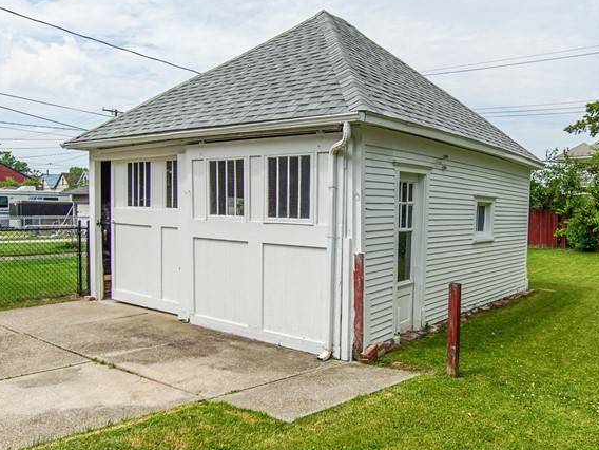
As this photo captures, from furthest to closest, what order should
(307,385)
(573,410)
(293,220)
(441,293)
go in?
(441,293)
(293,220)
(307,385)
(573,410)

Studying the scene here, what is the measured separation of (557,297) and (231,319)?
6.86 meters

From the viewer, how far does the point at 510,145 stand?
32.5 feet

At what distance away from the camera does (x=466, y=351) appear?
5.96m

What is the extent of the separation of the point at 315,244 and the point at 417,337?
2.10 m

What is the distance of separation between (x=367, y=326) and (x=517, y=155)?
17.4 ft

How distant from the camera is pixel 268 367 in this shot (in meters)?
5.50

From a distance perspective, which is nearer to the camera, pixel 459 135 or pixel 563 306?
pixel 459 135

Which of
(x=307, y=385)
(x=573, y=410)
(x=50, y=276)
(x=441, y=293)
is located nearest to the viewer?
(x=573, y=410)

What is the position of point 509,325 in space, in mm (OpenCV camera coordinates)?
(3244, 1547, 7300)

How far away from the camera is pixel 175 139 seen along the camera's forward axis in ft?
24.8

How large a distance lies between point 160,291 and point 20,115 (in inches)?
950

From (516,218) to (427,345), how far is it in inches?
198

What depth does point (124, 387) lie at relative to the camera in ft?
16.3

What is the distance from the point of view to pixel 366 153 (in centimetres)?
566

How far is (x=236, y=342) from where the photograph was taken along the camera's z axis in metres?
6.50

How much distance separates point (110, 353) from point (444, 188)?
16.1 ft

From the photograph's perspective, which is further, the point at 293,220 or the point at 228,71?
the point at 228,71

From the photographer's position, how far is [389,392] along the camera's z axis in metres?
4.59

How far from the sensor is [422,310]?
692 centimetres

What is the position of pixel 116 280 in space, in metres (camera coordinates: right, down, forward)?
(-3.13, 0.98, 9.31)

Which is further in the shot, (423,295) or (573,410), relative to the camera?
(423,295)

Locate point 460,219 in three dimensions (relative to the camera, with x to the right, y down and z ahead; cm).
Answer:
(260, -9, 777)
